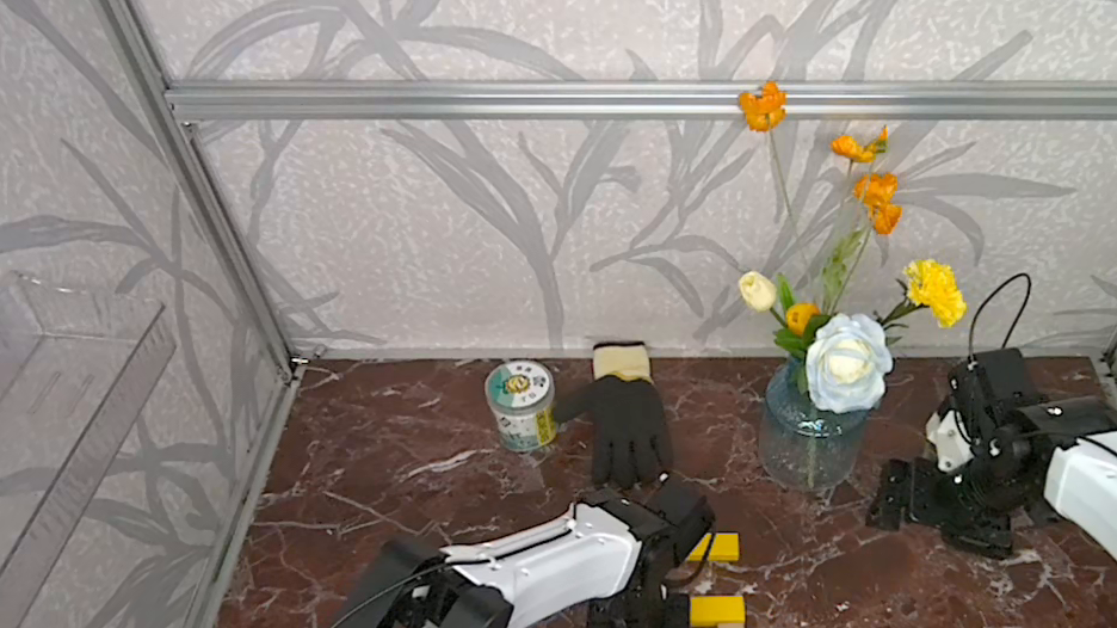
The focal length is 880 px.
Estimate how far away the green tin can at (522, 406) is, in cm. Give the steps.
Endpoints: (514, 358), (529, 453)
Actual size ≈ 12.1 cm
Size in pixels = √((529 - 514)² + (453 - 358)²) = 96 px
Depth = focal length × actual size / size in pixels = 880 × 12.1 / 96 = 110.9 cm
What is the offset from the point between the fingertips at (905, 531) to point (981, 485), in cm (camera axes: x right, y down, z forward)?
2.2, -5.7, -15.6
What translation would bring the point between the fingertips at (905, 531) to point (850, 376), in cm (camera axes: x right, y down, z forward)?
-8.4, -15.0, -13.2
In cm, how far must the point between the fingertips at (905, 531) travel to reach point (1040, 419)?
27.8
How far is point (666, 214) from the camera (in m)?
1.105
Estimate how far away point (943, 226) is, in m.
1.124
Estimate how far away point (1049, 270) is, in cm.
117.8
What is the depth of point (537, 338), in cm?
125.5
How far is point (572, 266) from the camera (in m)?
1.164
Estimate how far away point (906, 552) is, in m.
1.037
